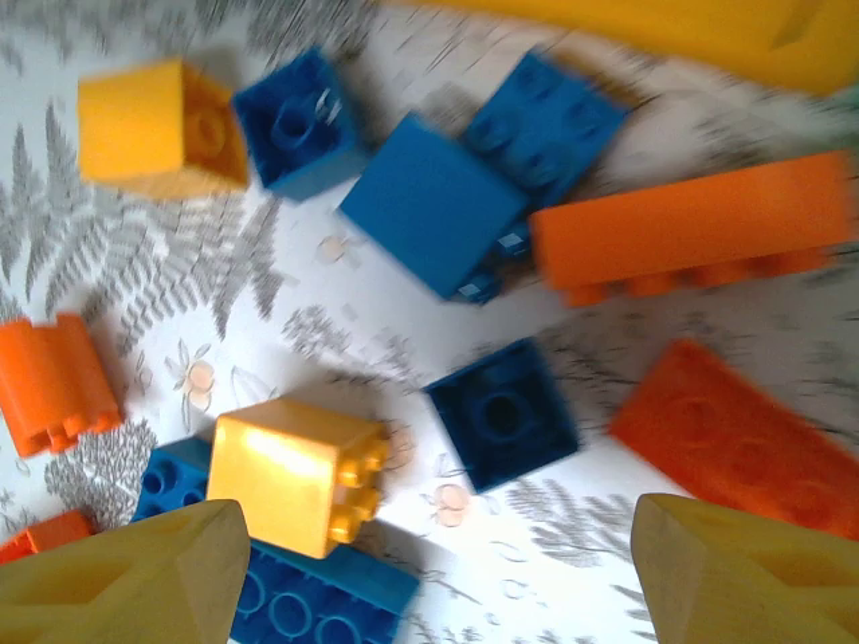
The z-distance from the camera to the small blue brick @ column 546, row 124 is 5.3 inches.
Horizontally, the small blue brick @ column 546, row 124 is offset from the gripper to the right.
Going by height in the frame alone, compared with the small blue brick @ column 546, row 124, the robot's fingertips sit lower.
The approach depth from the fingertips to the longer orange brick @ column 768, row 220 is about 1.5 inches.
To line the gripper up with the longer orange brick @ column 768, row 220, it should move 2.8 inches to the right and 1.8 inches up.
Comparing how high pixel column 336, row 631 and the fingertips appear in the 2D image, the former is lower.
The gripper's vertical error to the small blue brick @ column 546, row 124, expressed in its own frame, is 2.4 inches up.
